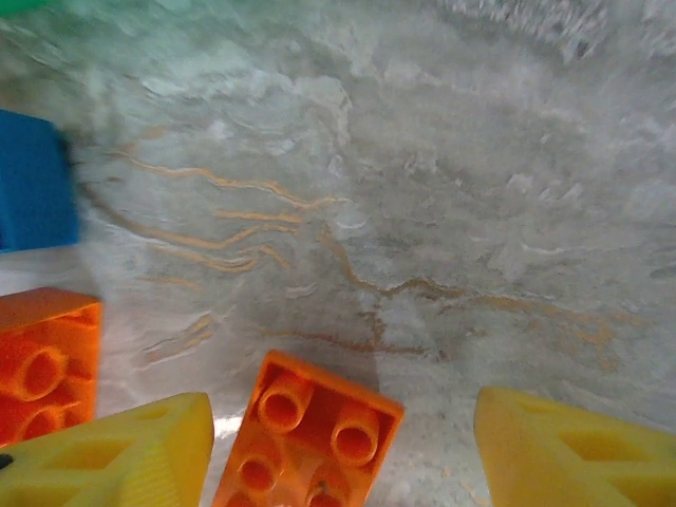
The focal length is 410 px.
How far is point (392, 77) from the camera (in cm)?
9.5
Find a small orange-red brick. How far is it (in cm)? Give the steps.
Location: (312, 433)
Edge pixels: (241, 427), (376, 475)
Apparent size = sqrt((376 - 241)^2 + (475 - 427)^2) = 143 px
Actual size: about 3.4 cm
Depth = focal length * actual size / apparent size = 410 * 3.4 / 143 = 9.7 cm
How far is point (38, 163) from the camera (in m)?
0.10
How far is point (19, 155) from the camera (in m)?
0.09
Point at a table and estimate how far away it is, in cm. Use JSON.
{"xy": [444, 211], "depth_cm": 9.7}
